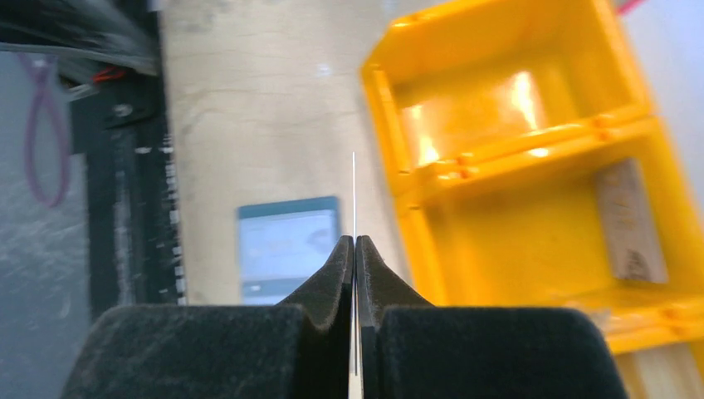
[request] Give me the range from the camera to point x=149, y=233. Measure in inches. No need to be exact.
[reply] 15 inches.
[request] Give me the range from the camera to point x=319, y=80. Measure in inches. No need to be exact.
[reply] 14 inches.
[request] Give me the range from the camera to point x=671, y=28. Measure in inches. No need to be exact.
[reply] 10 inches.
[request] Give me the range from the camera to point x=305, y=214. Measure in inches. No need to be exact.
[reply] 13 inches.
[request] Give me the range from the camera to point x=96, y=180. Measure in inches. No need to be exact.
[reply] 16 inches.
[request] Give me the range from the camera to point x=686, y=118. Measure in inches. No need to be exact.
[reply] 10 inches.
